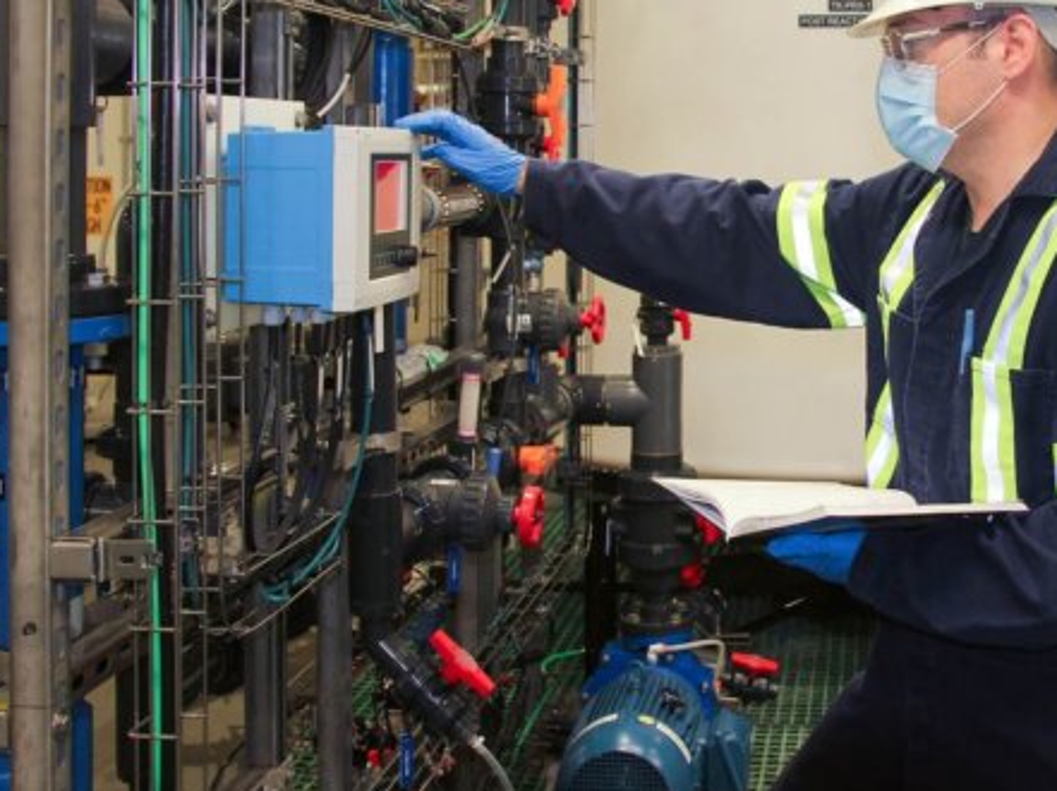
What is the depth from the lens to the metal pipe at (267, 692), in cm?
216.4
